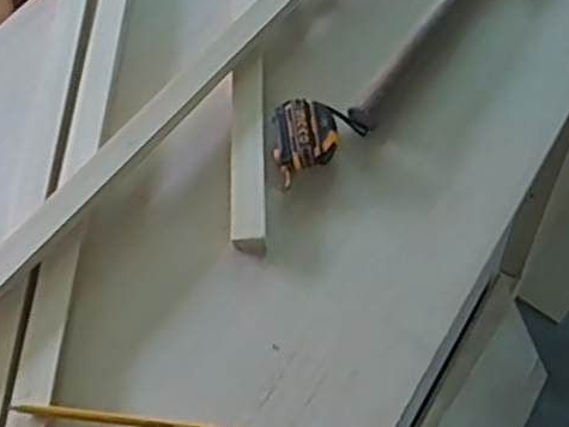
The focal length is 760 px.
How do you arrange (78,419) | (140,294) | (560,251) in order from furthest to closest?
(560,251)
(140,294)
(78,419)

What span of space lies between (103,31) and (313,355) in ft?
1.36

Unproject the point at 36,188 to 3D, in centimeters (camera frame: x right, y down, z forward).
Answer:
(-23.5, -2.5, 74.6)

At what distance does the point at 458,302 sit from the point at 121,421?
294mm

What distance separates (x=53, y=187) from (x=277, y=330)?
258 mm

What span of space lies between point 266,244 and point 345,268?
0.244 ft

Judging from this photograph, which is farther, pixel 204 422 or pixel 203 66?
pixel 203 66

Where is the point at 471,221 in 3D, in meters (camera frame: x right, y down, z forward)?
(0.175, 0.007, 0.702)

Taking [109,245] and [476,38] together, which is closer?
[109,245]

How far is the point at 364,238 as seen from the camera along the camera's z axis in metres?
0.69

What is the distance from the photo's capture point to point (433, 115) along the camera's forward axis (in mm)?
742

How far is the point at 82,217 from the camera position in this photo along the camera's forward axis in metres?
0.73

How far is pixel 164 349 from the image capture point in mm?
660

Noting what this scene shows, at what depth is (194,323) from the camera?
671mm

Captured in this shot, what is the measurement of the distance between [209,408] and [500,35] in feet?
1.59

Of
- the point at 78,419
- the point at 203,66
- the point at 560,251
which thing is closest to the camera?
the point at 78,419

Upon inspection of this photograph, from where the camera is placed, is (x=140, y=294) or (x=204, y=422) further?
(x=140, y=294)

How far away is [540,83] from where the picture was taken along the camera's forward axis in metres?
0.77

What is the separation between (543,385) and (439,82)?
35.26 inches

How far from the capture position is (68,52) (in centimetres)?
80.7

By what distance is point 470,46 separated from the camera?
78.6cm

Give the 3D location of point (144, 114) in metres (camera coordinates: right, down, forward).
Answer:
(-0.139, -0.100, 0.768)

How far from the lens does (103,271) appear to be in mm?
697
